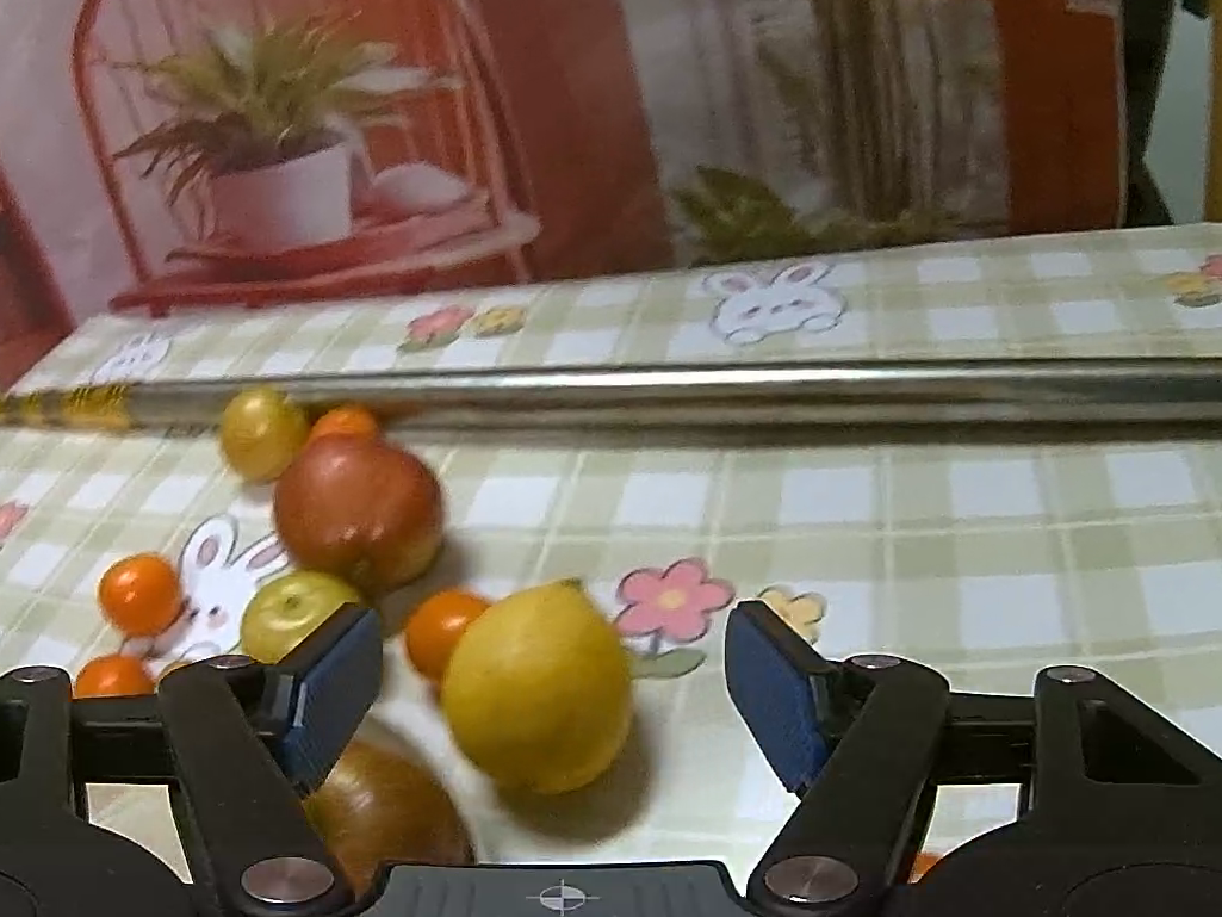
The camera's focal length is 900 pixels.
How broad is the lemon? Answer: About 5.6 cm.
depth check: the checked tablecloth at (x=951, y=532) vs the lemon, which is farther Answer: The checked tablecloth.
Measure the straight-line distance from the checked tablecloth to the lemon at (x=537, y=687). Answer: About 16.6 cm.
